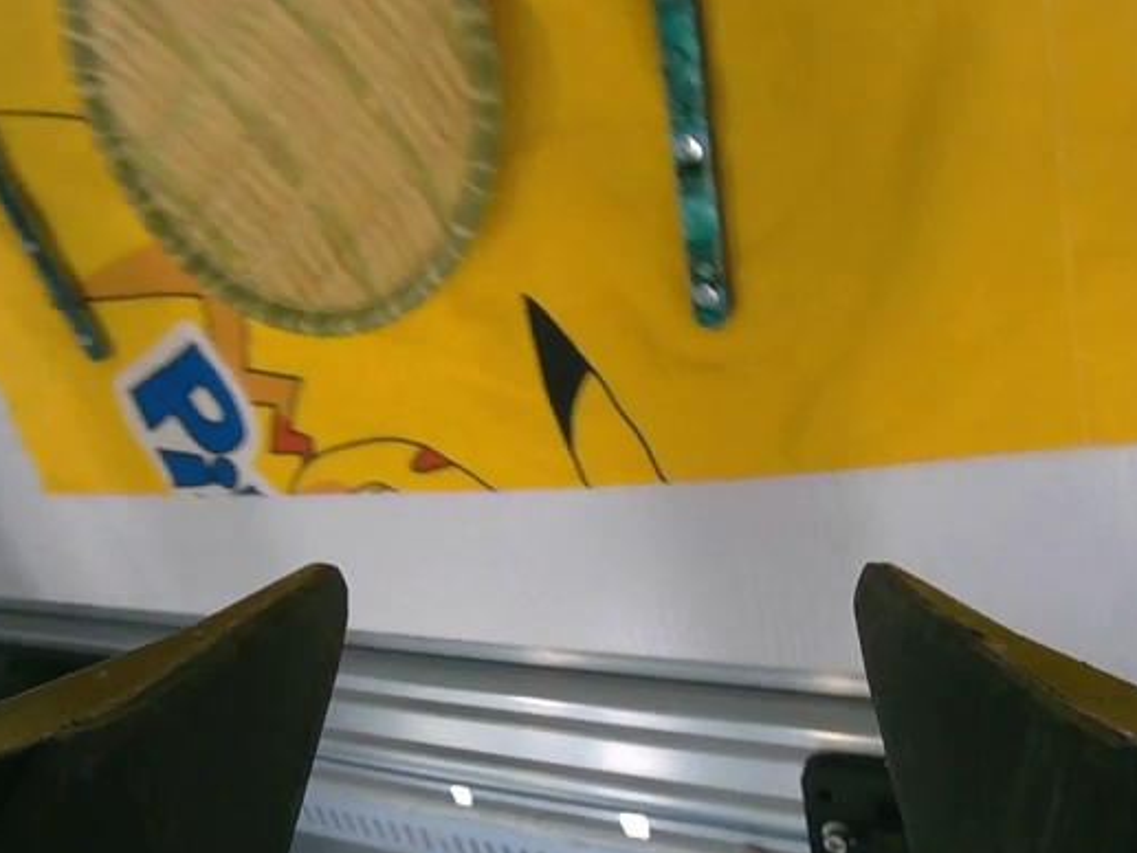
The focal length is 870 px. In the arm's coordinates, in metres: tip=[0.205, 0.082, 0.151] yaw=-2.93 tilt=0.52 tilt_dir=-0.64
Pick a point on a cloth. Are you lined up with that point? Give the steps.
Cloth: at (984, 130)
Spot straight below the gripper: (776, 311)
Error right in the image ~ 0.052 m
Error up in the image ~ 0.058 m
Image right, in the arm's axes = (cos(yaw), sin(yaw)) = (cos(-2.93), sin(-2.93)) = (-0.978, -0.210)
Image up, in the arm's axes = (-sin(yaw), cos(yaw)) = (0.210, -0.978)
Move = error right * image right + error up * image up = 0.052 * (-0.978, -0.210) + 0.058 * (0.210, -0.978) = (-0.039, -0.068) m
Target = tip + move = (0.205, 0.082) + (-0.039, -0.068) = (0.166, 0.014) m
Distance to move = sqrt((-0.039)**2 + (-0.068)**2) = 0.078 m
Lined up (within 0.02 m)? 0.078 >= 0.02, so no
